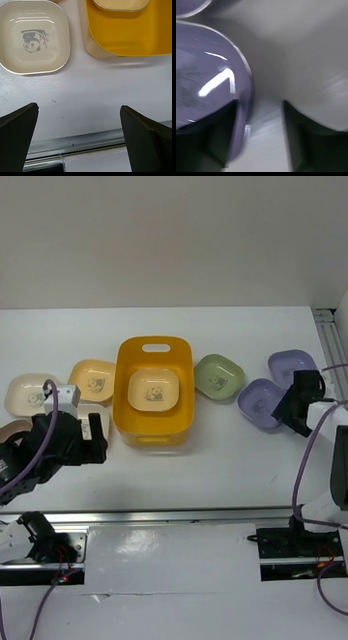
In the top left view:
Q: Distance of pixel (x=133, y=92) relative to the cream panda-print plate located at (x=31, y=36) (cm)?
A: 26.5
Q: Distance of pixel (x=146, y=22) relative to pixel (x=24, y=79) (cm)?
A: 31.8
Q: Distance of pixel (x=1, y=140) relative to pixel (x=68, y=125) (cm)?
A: 26.3
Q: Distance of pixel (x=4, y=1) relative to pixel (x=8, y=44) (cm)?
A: 9.1
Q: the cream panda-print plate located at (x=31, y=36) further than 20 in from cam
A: no
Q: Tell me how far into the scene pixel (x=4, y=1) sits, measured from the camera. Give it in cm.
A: 32.1
